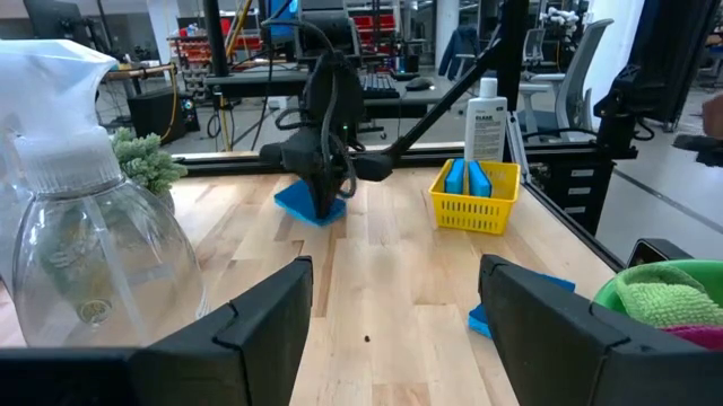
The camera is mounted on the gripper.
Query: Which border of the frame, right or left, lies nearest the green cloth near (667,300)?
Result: Right.
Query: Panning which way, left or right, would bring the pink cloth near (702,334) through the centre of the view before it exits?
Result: Right.
